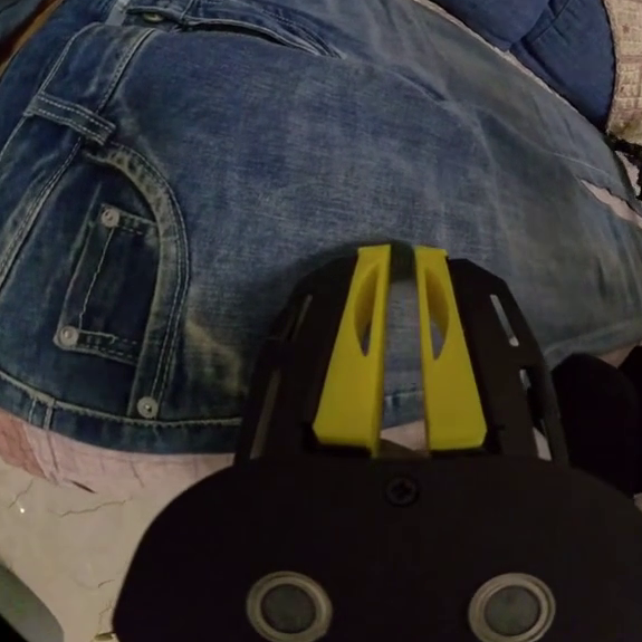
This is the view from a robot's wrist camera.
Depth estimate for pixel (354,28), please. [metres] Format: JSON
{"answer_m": 0.302}
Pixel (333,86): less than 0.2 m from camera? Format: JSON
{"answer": false}
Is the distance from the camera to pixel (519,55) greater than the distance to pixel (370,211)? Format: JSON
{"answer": true}
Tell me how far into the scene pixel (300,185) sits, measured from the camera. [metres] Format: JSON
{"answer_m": 0.237}
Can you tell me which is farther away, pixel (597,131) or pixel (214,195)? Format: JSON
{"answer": "pixel (597,131)"}
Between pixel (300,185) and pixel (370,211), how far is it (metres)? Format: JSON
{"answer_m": 0.062}
